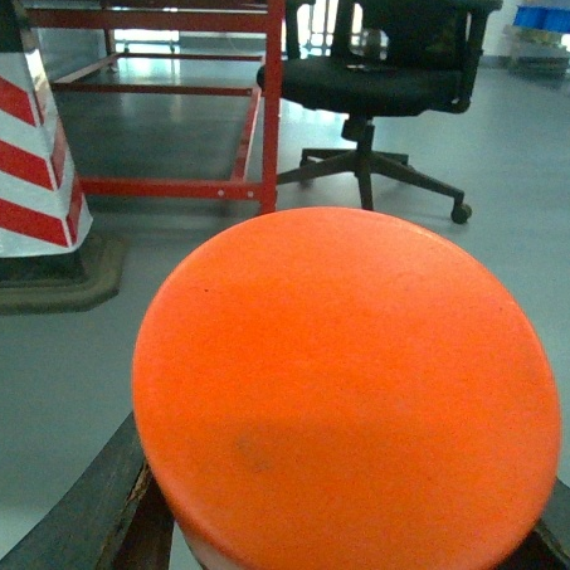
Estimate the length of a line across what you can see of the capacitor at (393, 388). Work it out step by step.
Physical size ≈ 5.3 cm
Endpoints: (132, 388), (556, 388)
Size in pixels = 556 - 132 = 424 px
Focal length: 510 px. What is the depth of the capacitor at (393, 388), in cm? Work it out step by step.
Depth = focal length * physical size / size in pixels = 510 * 5.3 / 424 = 6.4 cm
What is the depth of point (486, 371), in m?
0.061
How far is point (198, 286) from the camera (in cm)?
6.4
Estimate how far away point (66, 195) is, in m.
1.132
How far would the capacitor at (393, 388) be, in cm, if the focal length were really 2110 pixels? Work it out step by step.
Depth = focal length * physical size / size in pixels = 2110 * 5.3 / 424 = 26.4 cm
